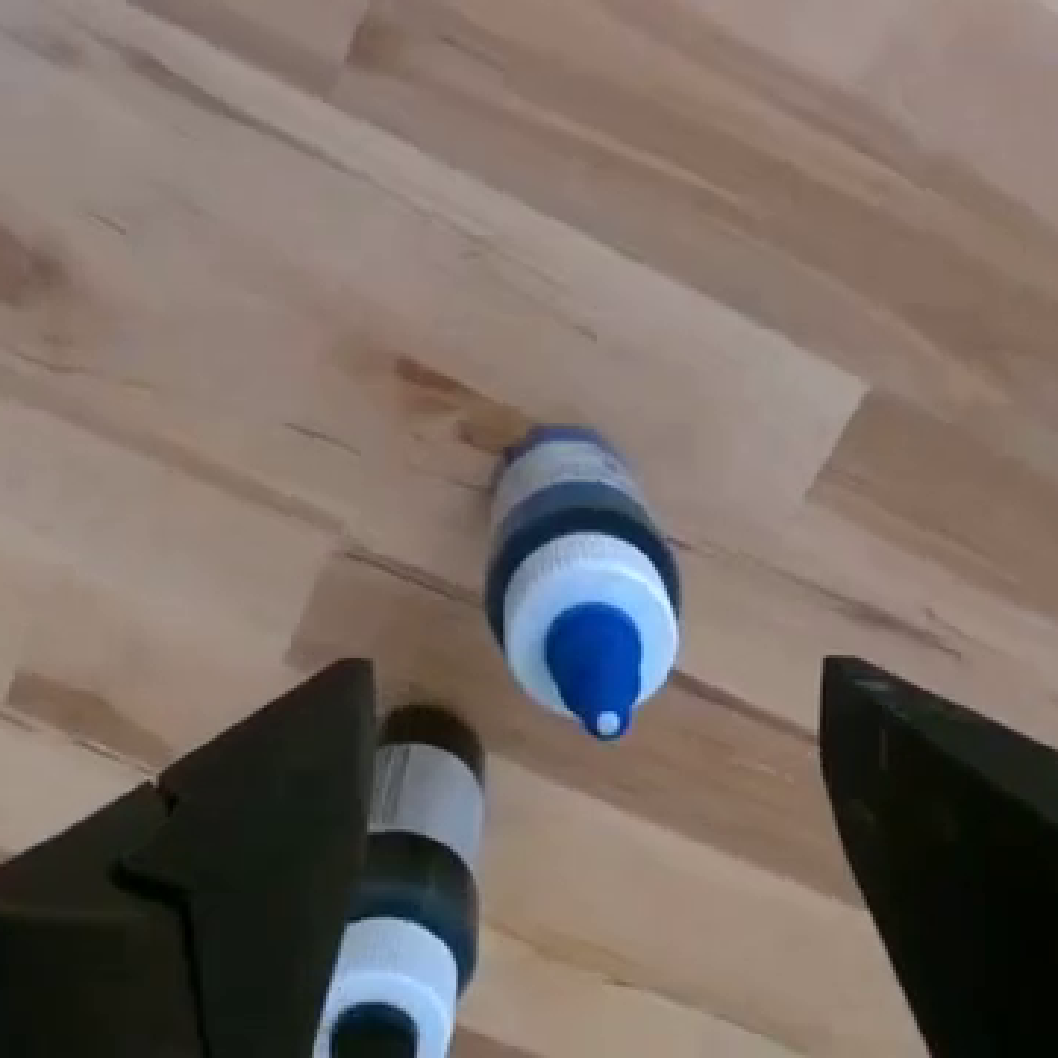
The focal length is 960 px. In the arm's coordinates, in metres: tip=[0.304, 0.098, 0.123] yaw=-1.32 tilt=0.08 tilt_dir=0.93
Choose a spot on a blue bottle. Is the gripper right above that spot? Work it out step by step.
Blue bottle: at (583, 571)
Going straight down, the gripper lands at: (601, 575)
Gap right in the picture ≈ -0.003 m
Gap up in the picture ≈ 0.000 m
Picture right, in the arm's axes = (cos(yaw), sin(yaw)) = (cos(-1.32), sin(-1.32)) = (0.248, -0.969)
Picture up, in the arm's axes = (-sin(yaw), cos(yaw)) = (0.969, 0.248)
Move = gap right × picture right + gap up × picture up = -0.003 × (0.248, -0.969) + 0.000 × (0.969, 0.248) = (-0.001, 0.003) m
New position = tip + move = (0.304, 0.098) + (-0.001, 0.003) = (0.303, 0.101) m
Distance to move = √((-0.001)² + 0.003²) = 0.003 m
Lined up (within 0.02 m)? 0.003 < 0.02, so yes
